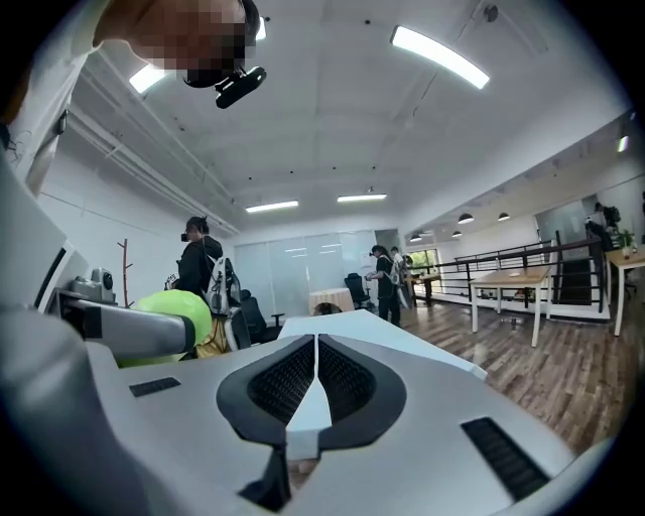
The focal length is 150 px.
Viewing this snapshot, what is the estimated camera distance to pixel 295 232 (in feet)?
13.95

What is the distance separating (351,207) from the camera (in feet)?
14.47

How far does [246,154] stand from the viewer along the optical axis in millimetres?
2487

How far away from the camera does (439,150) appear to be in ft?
7.92

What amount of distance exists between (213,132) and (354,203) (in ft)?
12.69

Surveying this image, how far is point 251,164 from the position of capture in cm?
278.9

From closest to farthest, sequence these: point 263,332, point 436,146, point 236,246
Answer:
1. point 263,332
2. point 436,146
3. point 236,246

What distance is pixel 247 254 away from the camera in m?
4.12

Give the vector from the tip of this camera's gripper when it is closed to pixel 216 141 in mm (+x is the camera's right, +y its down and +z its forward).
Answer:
(-1839, -2100, 1856)

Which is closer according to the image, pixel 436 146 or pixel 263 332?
pixel 263 332

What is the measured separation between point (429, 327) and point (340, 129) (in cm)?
374.2

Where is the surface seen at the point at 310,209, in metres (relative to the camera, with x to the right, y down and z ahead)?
(-0.312, -1.440, 4.337)

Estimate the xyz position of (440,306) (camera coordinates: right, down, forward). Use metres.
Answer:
(2.690, 1.098, 2.841)

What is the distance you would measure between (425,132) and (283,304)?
5223 mm

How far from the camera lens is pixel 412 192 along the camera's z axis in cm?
367.7

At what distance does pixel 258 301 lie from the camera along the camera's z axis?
3.96 meters

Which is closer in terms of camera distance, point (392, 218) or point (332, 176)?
point (332, 176)

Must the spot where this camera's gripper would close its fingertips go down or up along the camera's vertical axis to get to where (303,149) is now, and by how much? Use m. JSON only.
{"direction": "up", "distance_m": 2.216}

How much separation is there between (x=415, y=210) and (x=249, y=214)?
187.78 inches

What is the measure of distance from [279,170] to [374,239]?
3147mm

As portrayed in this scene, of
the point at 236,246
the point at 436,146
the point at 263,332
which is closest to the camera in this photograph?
the point at 263,332

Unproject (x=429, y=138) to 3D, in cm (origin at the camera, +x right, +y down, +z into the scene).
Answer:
(227.1, -251.4, 230.3)

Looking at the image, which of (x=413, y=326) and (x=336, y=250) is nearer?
(x=413, y=326)

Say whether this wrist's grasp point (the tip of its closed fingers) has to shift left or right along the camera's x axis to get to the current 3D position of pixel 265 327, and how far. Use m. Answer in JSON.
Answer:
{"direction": "left", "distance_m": 0.848}

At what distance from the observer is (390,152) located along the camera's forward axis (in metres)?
2.77

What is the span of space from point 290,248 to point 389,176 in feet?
11.11

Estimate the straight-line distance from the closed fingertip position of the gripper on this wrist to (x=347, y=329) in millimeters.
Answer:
1067
